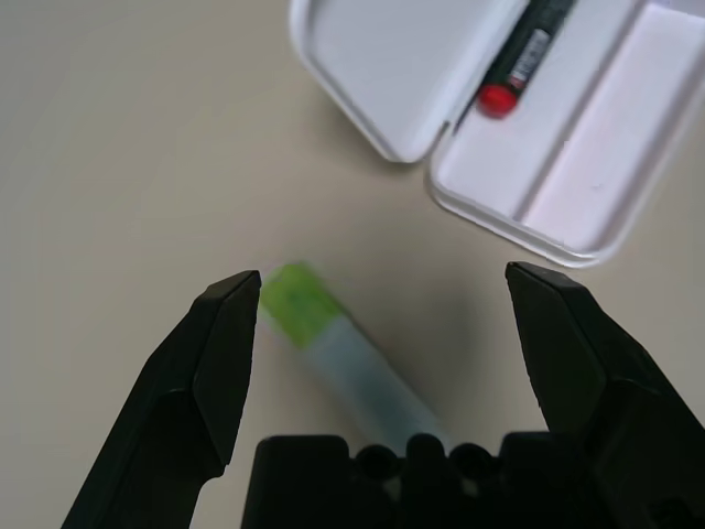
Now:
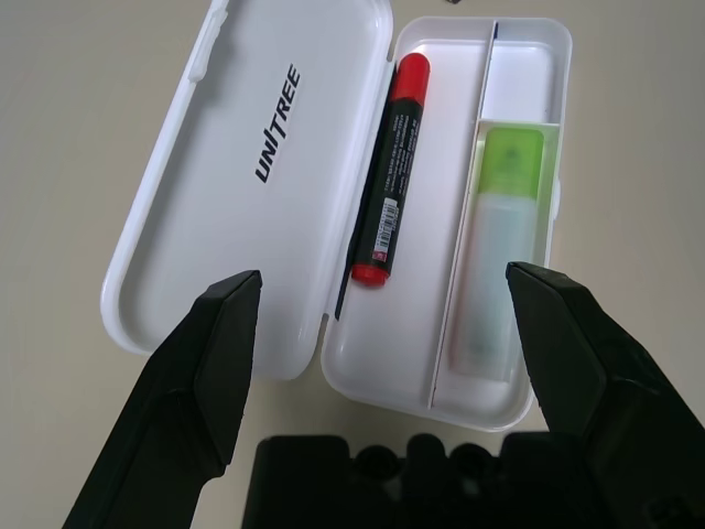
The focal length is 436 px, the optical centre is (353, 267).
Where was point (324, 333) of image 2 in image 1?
[440, 139]
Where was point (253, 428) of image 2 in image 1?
[348, 210]
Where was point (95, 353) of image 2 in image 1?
[218, 115]
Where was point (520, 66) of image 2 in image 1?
out of view
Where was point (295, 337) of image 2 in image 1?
[415, 133]
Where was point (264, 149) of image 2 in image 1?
out of view
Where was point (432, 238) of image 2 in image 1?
[568, 83]
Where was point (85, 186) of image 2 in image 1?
out of view
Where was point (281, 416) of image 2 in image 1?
[376, 206]
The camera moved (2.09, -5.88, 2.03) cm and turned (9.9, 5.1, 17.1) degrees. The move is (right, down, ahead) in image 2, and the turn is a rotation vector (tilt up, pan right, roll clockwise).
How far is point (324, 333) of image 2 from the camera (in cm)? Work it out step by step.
Match in image 1: (440, 139)
Lens distortion: small
Corrected for the turn = (440, 139) rotated by (-9.9, -5.1, -17.1) degrees = (370, 204)
Parallax in y = 204 − 333 = -129 px
Pixels from centre = 204 − 267 = -63 px
Depth = (focal length × move down − pixels from centre × move ahead) ÷ parallax = (436 × (-5.88) − (-63) × 2.03) ÷ (-129) = (-2563.68 − (-127.89)) ÷ (-129) = -2435.79 ÷ (-129) = 18.9 cm
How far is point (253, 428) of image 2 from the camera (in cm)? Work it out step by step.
Match in image 1: (348, 210)
Lens distortion: small
Corrected for the turn = (348, 210) rotated by (-9.9, -5.1, -17.1) degrees = (304, 294)
Parallax in y = 294 − 428 = -134 px
Pixels from centre = 294 − 267 = 27 px
Depth = (focal length × move down − pixels from centre × move ahead) ÷ parallax = (436 × (-5.88) − 27 × 2.03) ÷ (-134) = (-2563.68 − 54.81) ÷ (-134) = -2618.49 ÷ (-134) = 19.5 cm
